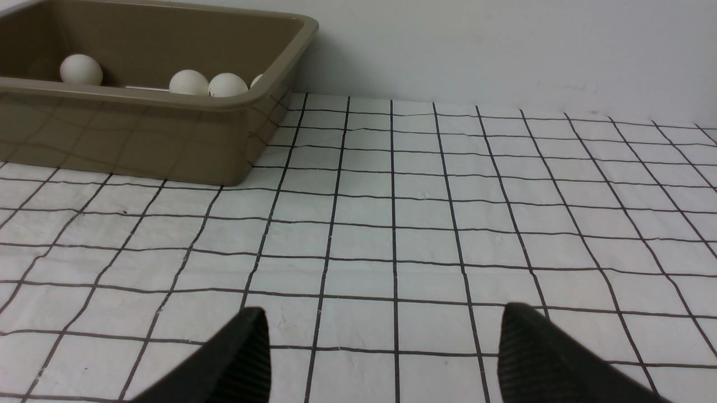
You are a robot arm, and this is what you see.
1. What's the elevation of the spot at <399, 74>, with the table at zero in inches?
1.2 inches
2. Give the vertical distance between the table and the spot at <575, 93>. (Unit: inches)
0.9 inches
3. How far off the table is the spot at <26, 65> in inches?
1.6 inches
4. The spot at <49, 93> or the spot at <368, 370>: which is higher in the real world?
the spot at <49, 93>
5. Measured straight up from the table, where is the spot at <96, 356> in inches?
0.0 inches
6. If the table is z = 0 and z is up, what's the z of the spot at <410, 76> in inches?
1.1 inches
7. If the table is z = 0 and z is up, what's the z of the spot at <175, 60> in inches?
1.4 inches
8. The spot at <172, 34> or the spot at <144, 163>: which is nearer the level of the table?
the spot at <144, 163>
